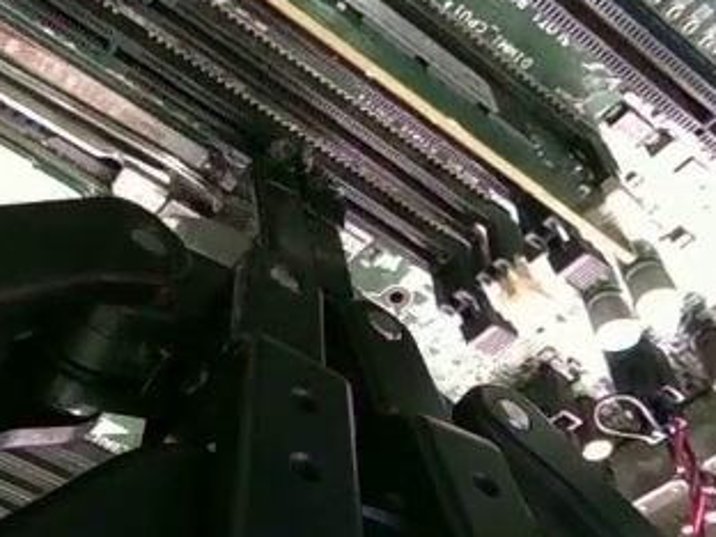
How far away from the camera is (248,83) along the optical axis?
146mm

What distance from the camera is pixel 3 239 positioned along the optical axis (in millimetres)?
94

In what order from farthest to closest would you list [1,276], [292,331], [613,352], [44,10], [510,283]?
1. [613,352]
2. [510,283]
3. [44,10]
4. [292,331]
5. [1,276]

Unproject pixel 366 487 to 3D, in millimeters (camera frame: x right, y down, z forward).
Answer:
(1, 25, 104)

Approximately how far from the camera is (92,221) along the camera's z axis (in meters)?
0.108

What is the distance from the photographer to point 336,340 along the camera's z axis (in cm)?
12.2

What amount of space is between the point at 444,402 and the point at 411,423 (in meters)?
0.016

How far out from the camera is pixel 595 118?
0.158m

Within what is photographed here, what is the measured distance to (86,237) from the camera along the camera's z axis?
0.339ft

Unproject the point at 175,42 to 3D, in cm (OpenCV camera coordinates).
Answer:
(-2.9, -3.6, 14.0)

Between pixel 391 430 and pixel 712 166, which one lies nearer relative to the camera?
pixel 391 430

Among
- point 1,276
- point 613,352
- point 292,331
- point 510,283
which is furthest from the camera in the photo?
point 613,352

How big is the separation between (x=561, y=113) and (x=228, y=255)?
0.061 meters

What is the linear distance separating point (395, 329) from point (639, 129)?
0.057m

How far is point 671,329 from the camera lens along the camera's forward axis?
7.48 inches

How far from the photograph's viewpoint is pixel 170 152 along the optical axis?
154 millimetres

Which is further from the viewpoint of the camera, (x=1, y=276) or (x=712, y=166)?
(x=712, y=166)

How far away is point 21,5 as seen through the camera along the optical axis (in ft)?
0.440

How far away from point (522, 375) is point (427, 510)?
0.108 meters

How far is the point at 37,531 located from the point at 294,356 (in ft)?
0.120

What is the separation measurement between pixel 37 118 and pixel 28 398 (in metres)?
0.063

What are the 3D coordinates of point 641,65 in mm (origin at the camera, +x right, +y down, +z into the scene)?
(41, -30, 142)

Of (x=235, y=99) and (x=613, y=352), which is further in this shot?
(x=613, y=352)
